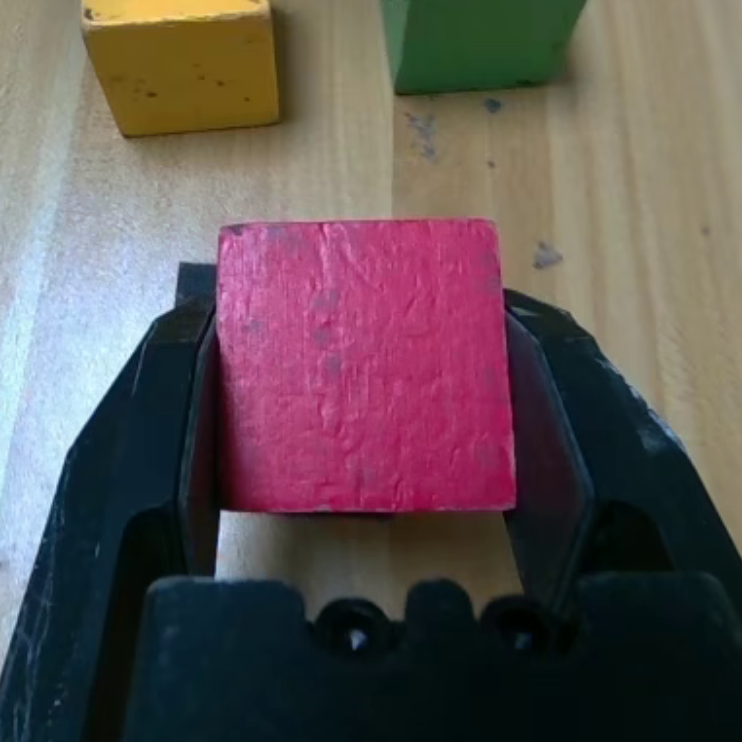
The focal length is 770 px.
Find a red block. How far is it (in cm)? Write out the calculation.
Location: (361, 363)
Opposite edges: (360, 220), (369, 510)
Apparent size = √((369 − 360)² + (510 − 220)²) = 290 px
Real size ≈ 4.0 cm
Distance from the camera = focal length × real size ÷ apparent size = 770 × 4.0 ÷ 290 = 10.6 cm
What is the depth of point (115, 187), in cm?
18.5
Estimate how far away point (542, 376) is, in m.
0.10
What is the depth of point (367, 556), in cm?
15.1
